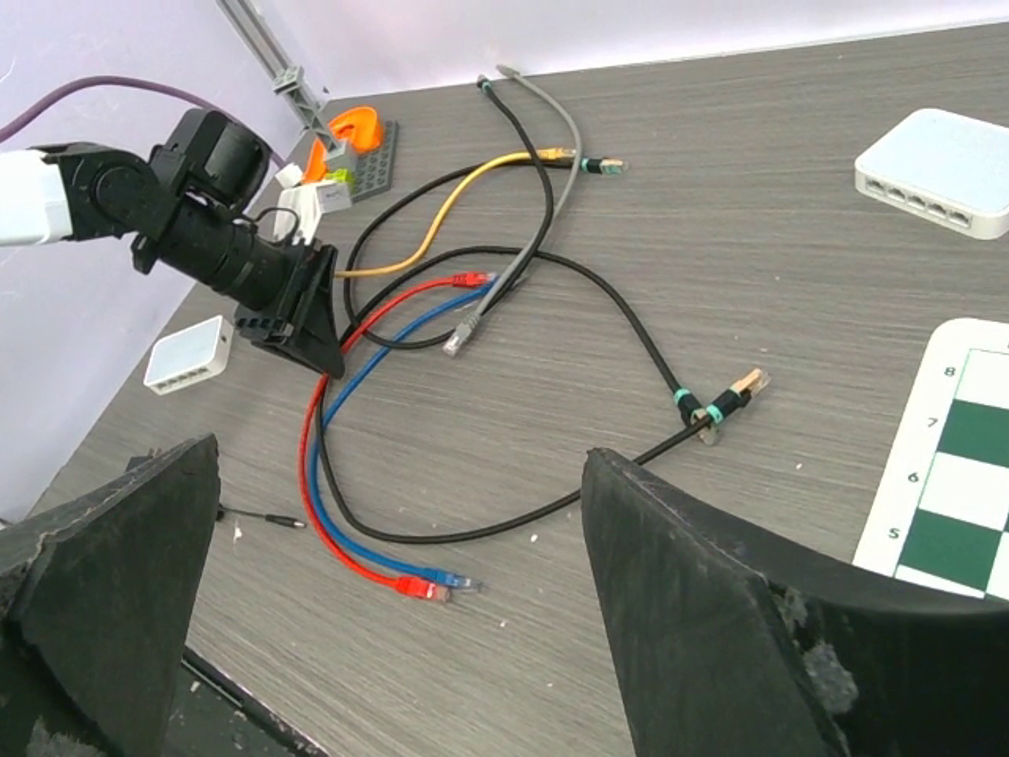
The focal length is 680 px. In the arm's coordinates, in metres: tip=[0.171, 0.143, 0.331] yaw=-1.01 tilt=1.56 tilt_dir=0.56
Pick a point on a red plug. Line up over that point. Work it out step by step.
Red plug: at (409, 584)
Where the gripper would land: (679, 737)
Gap right in the picture: about -0.163 m
Gap up in the picture: about 0.115 m
Picture right, in the arm's axes = (cos(yaw), sin(yaw)) = (cos(-1.01), sin(-1.01)) = (0.532, -0.847)
Picture up, in the arm's axes = (-sin(yaw), cos(yaw)) = (0.847, 0.532)
Move = gap right * picture right + gap up * picture up = -0.163 * (0.532, -0.847) + 0.115 * (0.847, 0.532) = (0.011, 0.199) m
Target = tip + move = (0.171, 0.143) + (0.011, 0.199) = (0.182, 0.342) m
Distance to move = sqrt(0.011^2 + 0.199^2) = 0.199 m
Lined up before moving (within 0.02 m)? 0.199 >= 0.02, so no
